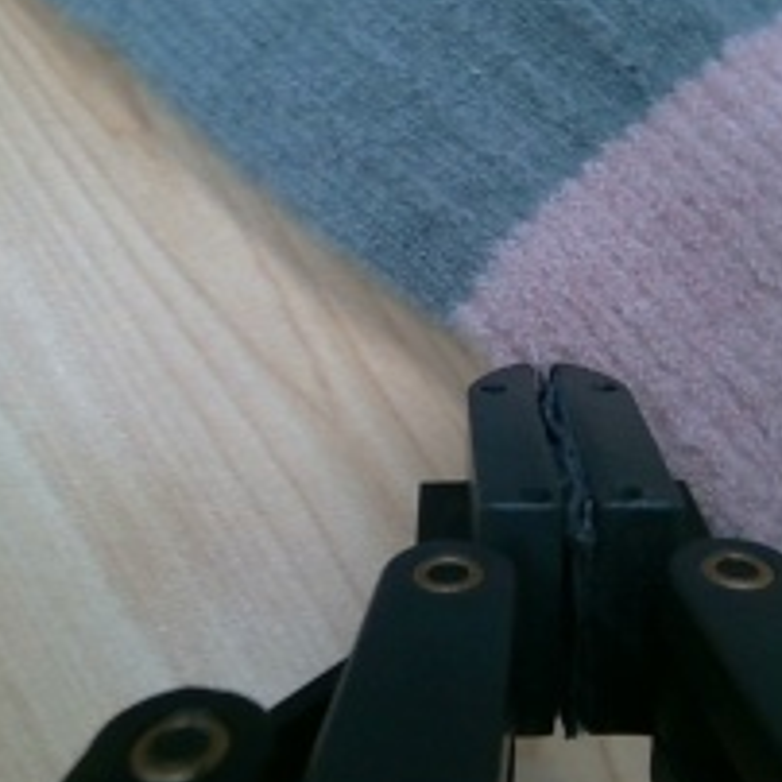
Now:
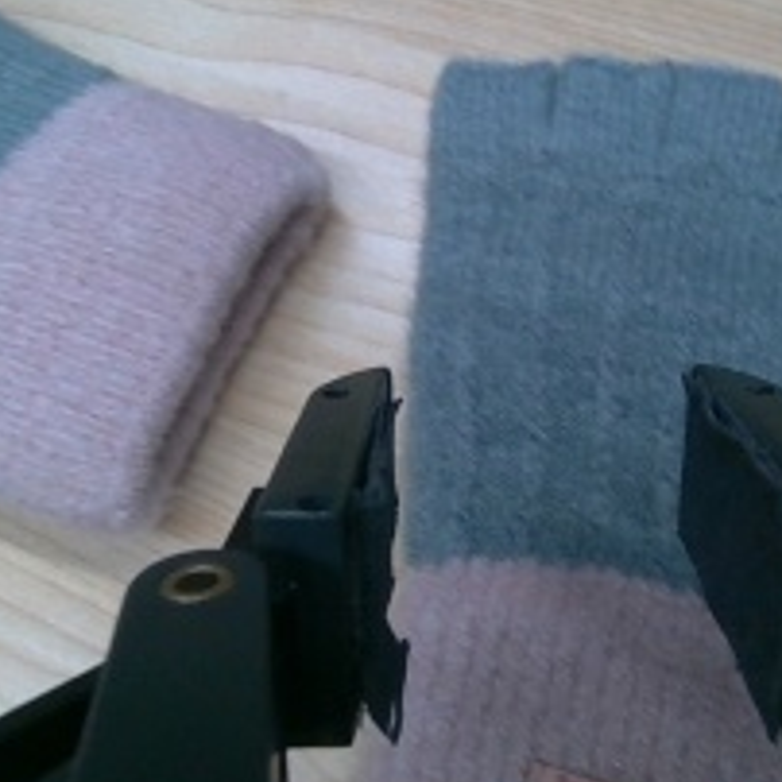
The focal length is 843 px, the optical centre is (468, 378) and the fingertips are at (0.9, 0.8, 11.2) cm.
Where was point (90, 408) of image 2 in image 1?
[764, 418]
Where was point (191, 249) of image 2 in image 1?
out of view
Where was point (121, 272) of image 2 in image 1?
out of view
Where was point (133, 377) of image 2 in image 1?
out of view
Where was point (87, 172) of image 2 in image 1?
out of view
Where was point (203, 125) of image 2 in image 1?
out of view
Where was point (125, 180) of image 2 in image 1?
out of view
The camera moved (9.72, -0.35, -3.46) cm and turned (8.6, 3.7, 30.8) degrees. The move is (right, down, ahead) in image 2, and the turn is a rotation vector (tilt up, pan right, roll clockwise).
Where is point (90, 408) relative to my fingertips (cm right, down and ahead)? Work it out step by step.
Same point in image 1: (764, 418)
Lens distortion: small
Without the rotation = (764, 418) rotated by (-8.6, -3.7, -30.8) degrees = (720, 396)
Parallax in x = 720 - 90 = 630 px
Pixels from centre = 720 - 468 = 252 px
Depth = (focal length * move right - pixels from centre * move ahead) / parallax = (843 * 9.72 - 252 * (-3.46)) / 630 = (8193.96 - (-871.92)) / 630 = 9065.88 / 630 = 14.4 cm
Right of the camera = (x - centre x) * depth / focal length = (90 - 468) * 14.4 / 843 = -6.5 cm
Down from the camera = (y - centre y) * depth / focal length = (408 - 378) * 14.4 / 843 = 0.5 cm
Offset = (right, down, depth) - fingertips = (-6.5, 0.5, 14.4) - (0.9, 0.8, 11.2) = (-7.4, -0.3, 3.2) cm
Between the fingers? no
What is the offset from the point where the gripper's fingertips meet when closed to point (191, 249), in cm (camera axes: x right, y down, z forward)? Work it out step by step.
Same point in image 1: out of view, so can't triangulate
Depth by eye: about 15.0 cm
Right of the camera = (x - centre x) * depth / focal length = (191 - 468) * 15.0 / 843 = -4.9 cm
Down from the camera = (y - centre y) * depth / focal length = (249 - 378) * 15.0 / 843 = -2.3 cm
Offset = (right, down, depth) - fingertips = (-4.9, -2.3, 15.0) - (0.9, 0.8, 11.2) = (-5.8, -3.1, 3.8) cm
Between the fingers? no
